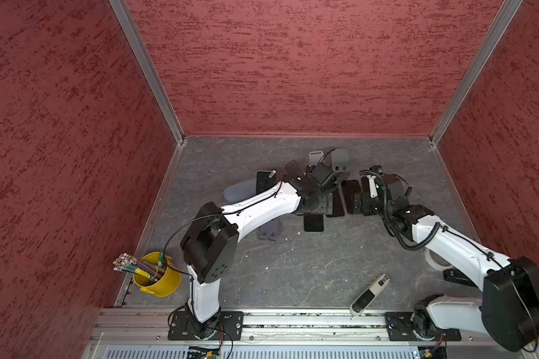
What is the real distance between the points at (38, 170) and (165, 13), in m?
0.578
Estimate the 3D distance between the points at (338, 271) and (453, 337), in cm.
34.9
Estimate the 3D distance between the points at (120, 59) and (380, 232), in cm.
103.7
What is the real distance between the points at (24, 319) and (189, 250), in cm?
39.9
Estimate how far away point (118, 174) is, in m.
0.842
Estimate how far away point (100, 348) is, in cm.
72.9
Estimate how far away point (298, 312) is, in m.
0.792
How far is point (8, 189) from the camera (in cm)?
52.2
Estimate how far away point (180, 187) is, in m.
1.064
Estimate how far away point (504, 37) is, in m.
0.866
